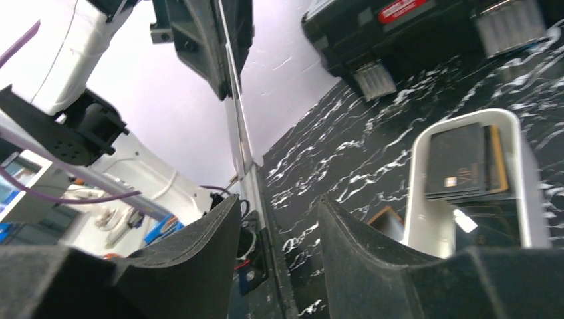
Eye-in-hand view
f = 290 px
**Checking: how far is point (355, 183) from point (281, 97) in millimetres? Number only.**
379

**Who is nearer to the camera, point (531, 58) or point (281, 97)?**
point (531, 58)

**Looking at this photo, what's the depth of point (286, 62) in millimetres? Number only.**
743

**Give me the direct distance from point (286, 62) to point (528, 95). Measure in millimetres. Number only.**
513

